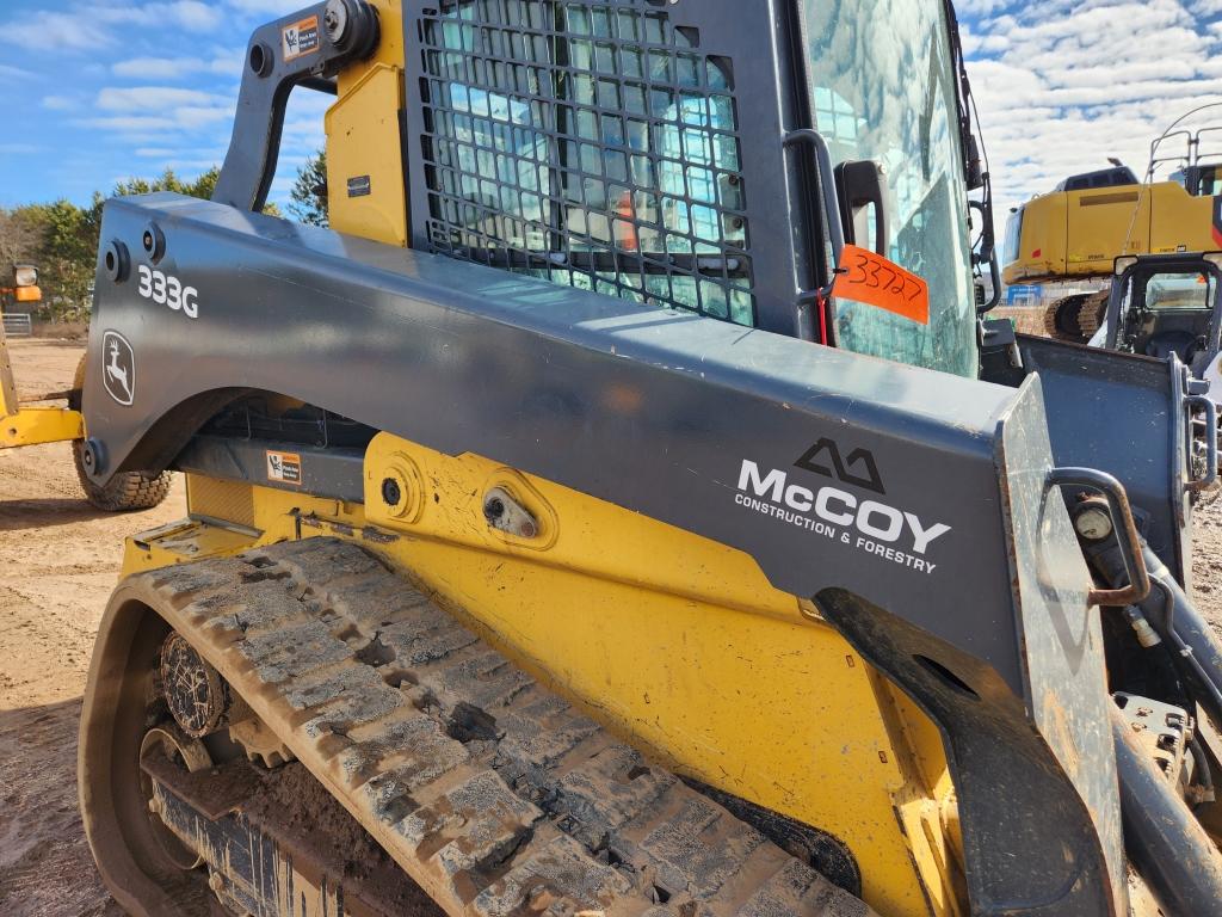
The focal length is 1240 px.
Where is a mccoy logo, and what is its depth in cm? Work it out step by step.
Pixel: (843, 508)
Edges: (740, 468), (932, 542)
Size in the image = sqrt((932 - 740)**2 + (542 - 468)**2) = 206 px
Actual size ~ 35.0 cm
Depth = focal length * actual size / size in the image = 1240 * 35.0 / 206 = 210.7 cm
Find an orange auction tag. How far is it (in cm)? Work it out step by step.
Pixel: (881, 284)
Edges: (840, 264), (927, 307)
Size in the image = sqrt((927 - 840)**2 + (307 - 264)**2) = 97 px
Actual size ~ 19.9 cm
Depth = focal length * actual size / size in the image = 1240 * 19.9 / 97 = 254.4 cm
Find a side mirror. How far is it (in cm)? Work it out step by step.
Pixel: (861, 201)
Edges: (855, 161), (875, 253)
Size in the image = sqrt((875 - 855)**2 + (253 - 161)**2) = 94 px
Actual size ~ 18.7 cm
Depth = focal length * actual size / size in the image = 1240 * 18.7 / 94 = 246.7 cm
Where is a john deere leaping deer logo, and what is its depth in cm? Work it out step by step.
Pixel: (117, 367)
Edges: (111, 332), (124, 404)
Size in the image = sqrt((124 - 111)**2 + (404 - 332)**2) = 73 px
Actual size ~ 21.0 cm
Depth = focal length * actual size / size in the image = 1240 * 21.0 / 73 = 356.7 cm
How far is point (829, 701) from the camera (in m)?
2.420
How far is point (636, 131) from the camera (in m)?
2.580
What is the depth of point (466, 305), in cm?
251.9
